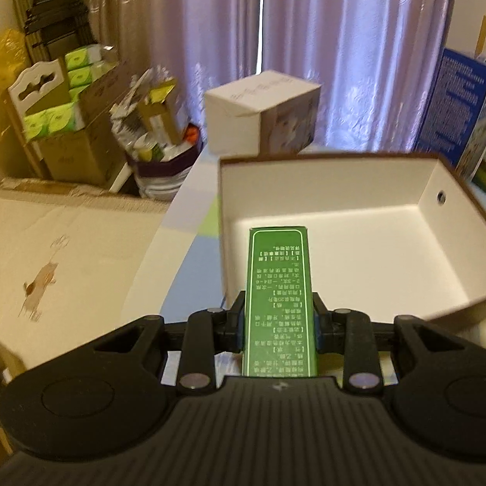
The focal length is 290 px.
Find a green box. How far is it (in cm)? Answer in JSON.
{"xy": [278, 296], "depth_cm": 12.2}
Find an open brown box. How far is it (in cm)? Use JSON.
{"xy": [462, 184], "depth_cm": 35.8}
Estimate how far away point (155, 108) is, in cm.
82.6
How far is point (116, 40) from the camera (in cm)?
115.0
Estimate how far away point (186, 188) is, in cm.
48.0
